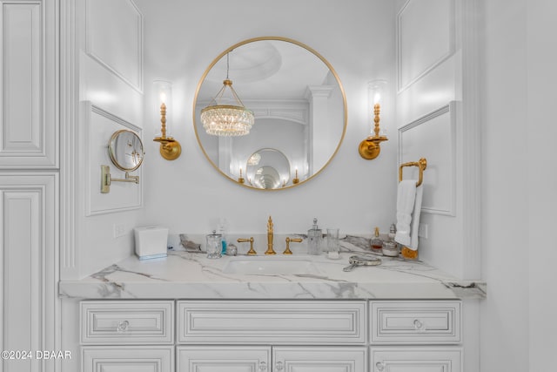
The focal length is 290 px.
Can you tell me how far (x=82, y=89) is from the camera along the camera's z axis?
51.8 inches

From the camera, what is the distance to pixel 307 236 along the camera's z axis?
1890 millimetres

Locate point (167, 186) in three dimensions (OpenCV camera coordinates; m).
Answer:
(-0.73, 0.01, 1.92)

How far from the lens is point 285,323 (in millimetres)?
1267

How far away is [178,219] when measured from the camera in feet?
6.32

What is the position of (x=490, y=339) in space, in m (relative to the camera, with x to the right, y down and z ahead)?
(0.88, 0.64, 1.22)

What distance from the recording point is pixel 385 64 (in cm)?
193

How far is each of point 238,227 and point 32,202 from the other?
1.06 meters

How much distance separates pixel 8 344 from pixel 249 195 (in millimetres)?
1341

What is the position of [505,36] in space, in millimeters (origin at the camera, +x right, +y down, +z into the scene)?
(898, -593, 1157)

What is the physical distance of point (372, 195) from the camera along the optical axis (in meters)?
1.93

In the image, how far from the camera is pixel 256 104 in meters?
1.89

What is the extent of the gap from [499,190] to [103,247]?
1.82 m

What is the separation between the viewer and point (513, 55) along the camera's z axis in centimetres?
111

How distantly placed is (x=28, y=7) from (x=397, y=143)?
2.07 m

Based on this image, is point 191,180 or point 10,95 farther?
point 191,180

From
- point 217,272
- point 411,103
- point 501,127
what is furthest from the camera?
point 411,103

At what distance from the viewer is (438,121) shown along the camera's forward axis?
1.46m

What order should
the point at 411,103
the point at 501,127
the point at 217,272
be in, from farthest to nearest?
the point at 411,103
the point at 217,272
the point at 501,127

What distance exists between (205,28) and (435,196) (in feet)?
5.71

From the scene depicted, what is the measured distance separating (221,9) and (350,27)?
0.86m

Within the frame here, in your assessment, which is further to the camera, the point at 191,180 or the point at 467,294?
the point at 191,180
